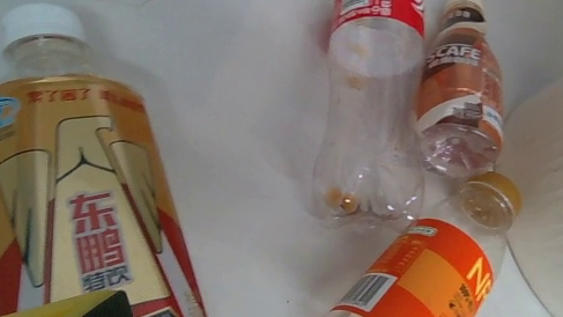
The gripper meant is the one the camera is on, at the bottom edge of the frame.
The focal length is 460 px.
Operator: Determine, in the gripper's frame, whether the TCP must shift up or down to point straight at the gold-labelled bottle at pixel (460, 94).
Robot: For pointing at the gold-labelled bottle at pixel (460, 94), the required vertical shift in the tool frame is down.
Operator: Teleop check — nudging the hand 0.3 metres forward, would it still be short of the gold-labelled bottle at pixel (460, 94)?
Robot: No
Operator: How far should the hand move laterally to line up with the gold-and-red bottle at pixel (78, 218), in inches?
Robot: Something like 3.7 inches to the left.
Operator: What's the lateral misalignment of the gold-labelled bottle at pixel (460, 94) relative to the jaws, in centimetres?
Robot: For the gold-labelled bottle at pixel (460, 94): 6.6 centimetres to the right.
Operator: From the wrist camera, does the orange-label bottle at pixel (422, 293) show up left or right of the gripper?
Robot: Pretty sure it's right.
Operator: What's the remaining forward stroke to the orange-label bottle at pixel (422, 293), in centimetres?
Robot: Something like 9.2 centimetres.
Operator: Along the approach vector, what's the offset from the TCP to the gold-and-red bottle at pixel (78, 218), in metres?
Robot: The gold-and-red bottle at pixel (78, 218) is 0.056 metres ahead.
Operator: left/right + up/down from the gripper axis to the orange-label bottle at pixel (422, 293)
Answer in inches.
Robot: The sideways and vertical offset from the gripper's axis to the orange-label bottle at pixel (422, 293) is 1.2 inches to the right and 3.3 inches down.
